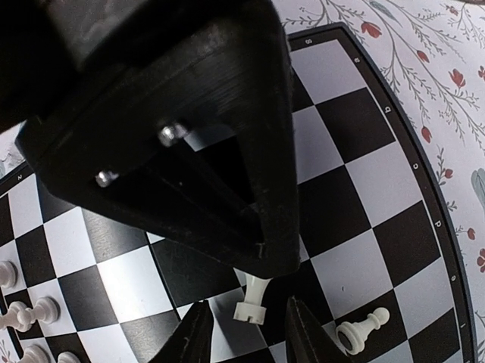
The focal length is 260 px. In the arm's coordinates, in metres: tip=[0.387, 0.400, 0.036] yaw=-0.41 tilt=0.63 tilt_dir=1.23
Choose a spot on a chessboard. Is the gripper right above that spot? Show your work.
Chessboard: pixel (380, 246)
Where the gripper would land: (247, 311)
Error right in the picture ≈ 0.060 m
Error up in the picture ≈ 0.022 m
Picture right, in the arm's axes = (cos(yaw), sin(yaw)) = (cos(-0.41), sin(-0.41)) = (0.917, -0.399)
Picture up, in the arm's axes = (-sin(yaw), cos(yaw)) = (0.399, 0.917)
Move = error right · picture right + error up · picture up = 0.060 · (0.917, -0.399) + 0.022 · (0.399, 0.917) = (0.064, -0.004) m
Target = tip + move = (0.387, 0.400) + (0.064, -0.004) = (0.451, 0.396) m
Length of the move = √(0.064² + (-0.004)²) = 0.064 m
Lined up (within 0.02 m)? 0.064 ≥ 0.02, so no
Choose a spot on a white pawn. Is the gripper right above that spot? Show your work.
White pawn: pixel (352, 334)
Where the gripper would land: (247, 311)
Error right in the picture ≈ 0.042 m
Error up in the picture ≈ -0.012 m
Picture right, in the arm's axes = (cos(yaw), sin(yaw)) = (cos(-0.41), sin(-0.41)) = (0.917, -0.399)
Picture up, in the arm's axes = (-sin(yaw), cos(yaw)) = (0.399, 0.917)
Move = error right · picture right + error up · picture up = 0.042 · (0.917, -0.399) + (-0.012) · (0.399, 0.917) = (0.034, -0.028) m
Target = tip + move = (0.387, 0.400) + (0.034, -0.028) = (0.421, 0.372) m
Length of the move = √(0.034² + (-0.028)²) = 0.044 m
Lined up (within 0.02 m)? 0.044 ≥ 0.02, so no
